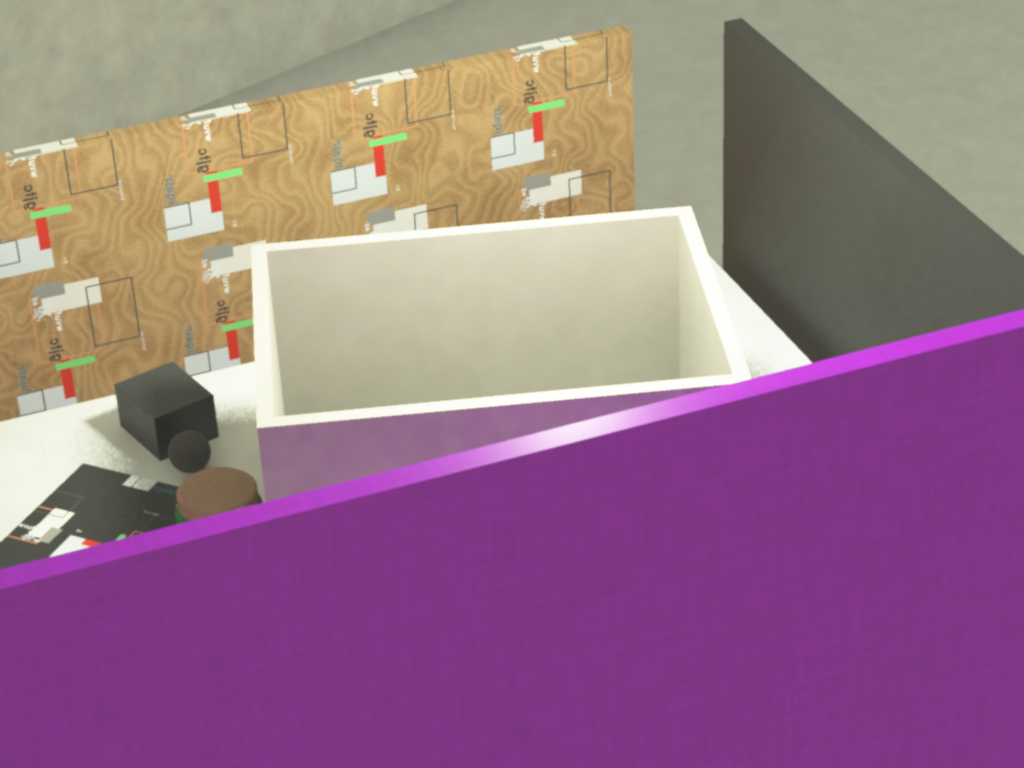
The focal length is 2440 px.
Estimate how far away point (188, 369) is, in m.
2.684
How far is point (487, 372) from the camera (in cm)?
228.0
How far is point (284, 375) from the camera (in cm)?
225.8
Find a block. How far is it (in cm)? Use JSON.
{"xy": [165, 407], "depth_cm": 229.2}
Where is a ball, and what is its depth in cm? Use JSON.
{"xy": [189, 451], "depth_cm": 225.9}
